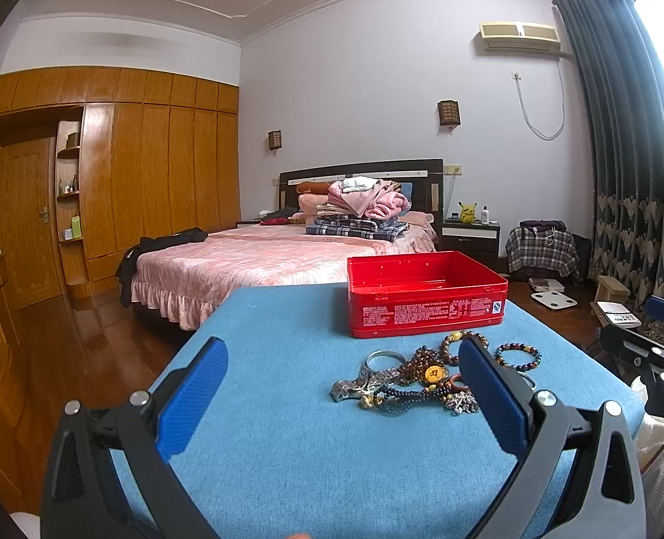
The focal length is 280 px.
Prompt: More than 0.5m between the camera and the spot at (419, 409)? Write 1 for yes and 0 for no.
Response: 0

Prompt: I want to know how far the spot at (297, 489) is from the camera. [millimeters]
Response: 160mm

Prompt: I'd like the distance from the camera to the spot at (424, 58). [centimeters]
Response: 211.6cm

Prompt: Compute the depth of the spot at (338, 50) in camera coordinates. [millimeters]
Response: 2546mm

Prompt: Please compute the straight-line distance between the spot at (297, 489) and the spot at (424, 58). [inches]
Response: 123.9in

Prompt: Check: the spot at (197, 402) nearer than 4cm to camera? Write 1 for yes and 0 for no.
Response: 0

